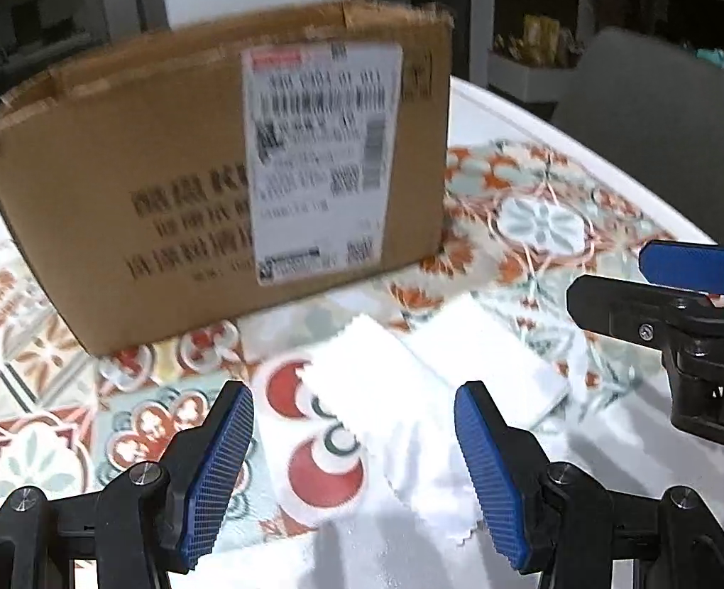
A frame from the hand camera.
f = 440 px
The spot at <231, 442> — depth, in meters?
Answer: 0.098 m
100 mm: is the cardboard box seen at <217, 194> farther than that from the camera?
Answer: yes
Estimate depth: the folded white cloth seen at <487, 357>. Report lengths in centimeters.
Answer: 21.7 cm
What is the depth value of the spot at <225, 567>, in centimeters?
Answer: 14.7 cm
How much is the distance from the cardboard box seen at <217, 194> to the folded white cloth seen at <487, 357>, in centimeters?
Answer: 15.5 cm
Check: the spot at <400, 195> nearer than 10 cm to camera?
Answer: no
